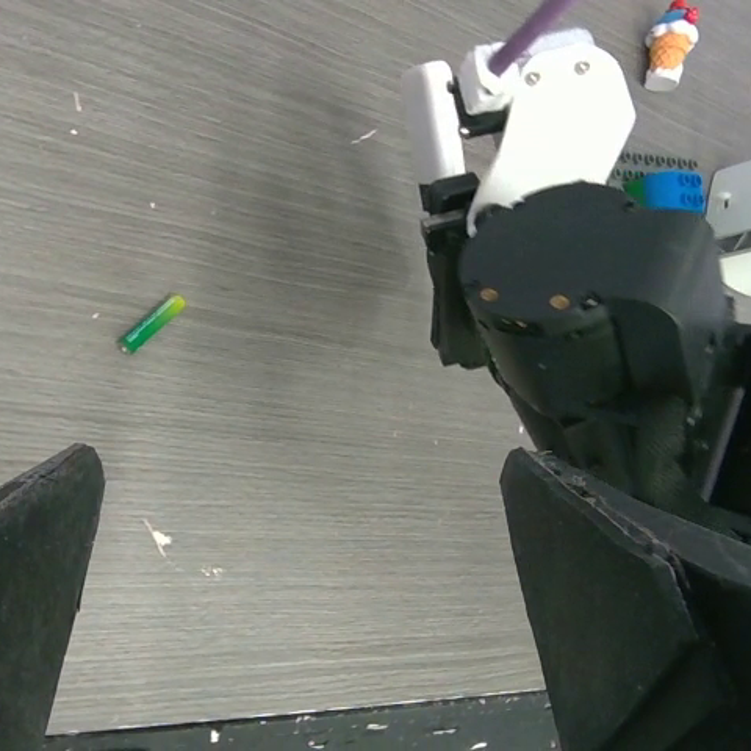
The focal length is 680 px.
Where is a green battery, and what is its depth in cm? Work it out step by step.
Position in the image: (163, 313)
Edge pixels: (122, 350), (181, 297)
Span in pixels = √((181 − 122)² + (350 − 297)²) = 79 px
Physical span ≈ 4.5 cm
Depth = focal length × physical span / span in pixels = 680 × 4.5 / 79 = 38.7 cm
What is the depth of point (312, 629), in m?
0.413
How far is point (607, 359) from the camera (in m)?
0.196
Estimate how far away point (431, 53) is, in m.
0.497
